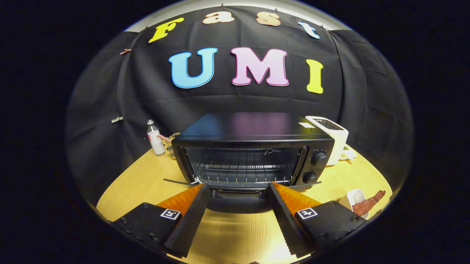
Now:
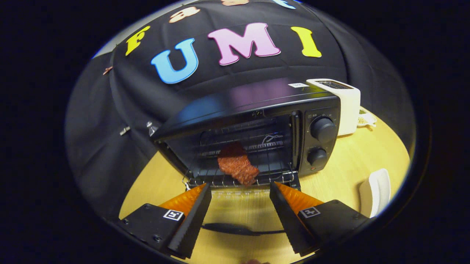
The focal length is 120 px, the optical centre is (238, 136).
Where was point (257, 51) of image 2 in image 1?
[268, 79]
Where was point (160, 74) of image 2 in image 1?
[173, 75]
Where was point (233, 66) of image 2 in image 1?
[243, 88]
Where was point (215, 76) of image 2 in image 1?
[224, 92]
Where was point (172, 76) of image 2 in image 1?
[183, 80]
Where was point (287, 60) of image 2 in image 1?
[291, 92]
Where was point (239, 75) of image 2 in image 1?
[246, 98]
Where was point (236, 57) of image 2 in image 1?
[249, 80]
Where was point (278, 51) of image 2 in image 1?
[287, 83]
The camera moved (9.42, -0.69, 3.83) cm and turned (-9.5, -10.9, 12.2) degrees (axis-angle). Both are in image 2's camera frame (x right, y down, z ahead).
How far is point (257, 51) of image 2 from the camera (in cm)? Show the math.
In image 1: (268, 79)
Lens distortion: too large to triangulate
Estimated depth: about 49.0 cm
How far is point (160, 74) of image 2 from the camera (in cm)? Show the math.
In image 1: (173, 75)
Lens distortion: too large to triangulate
Estimated depth: about 53.6 cm
